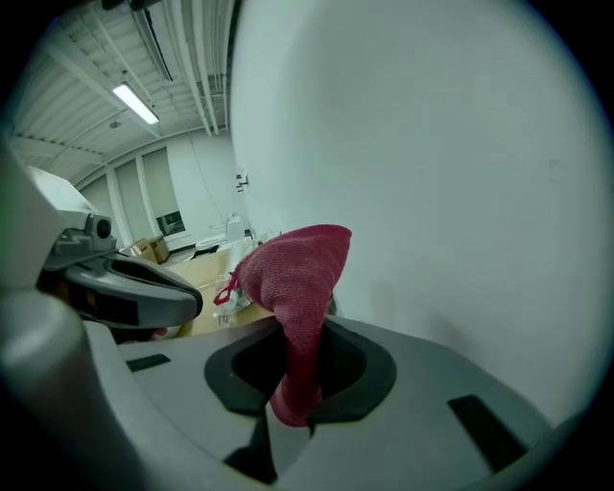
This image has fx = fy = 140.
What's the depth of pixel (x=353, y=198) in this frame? Approximately 173 millimeters.
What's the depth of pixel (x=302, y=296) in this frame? Approximately 88 millimeters.
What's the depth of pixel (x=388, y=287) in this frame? Approximately 154 millimeters.
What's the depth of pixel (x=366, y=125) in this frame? Approximately 119 millimeters.
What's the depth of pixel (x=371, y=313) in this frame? Approximately 191 millimeters.
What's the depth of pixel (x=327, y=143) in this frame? Approximately 183 millimeters.
